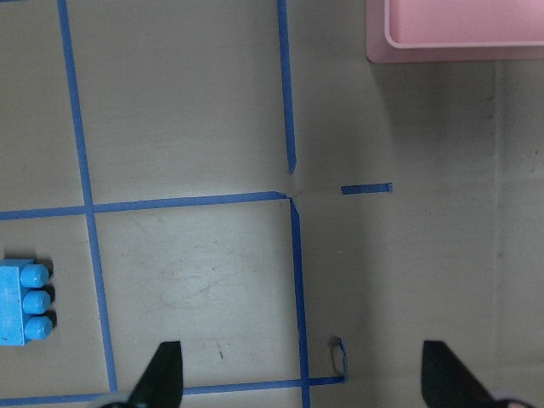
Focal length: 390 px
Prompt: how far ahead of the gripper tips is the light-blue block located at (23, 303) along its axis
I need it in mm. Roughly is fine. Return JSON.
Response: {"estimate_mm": 278}

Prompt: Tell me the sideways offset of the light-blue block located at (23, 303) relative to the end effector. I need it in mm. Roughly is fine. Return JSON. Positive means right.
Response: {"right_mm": -301}

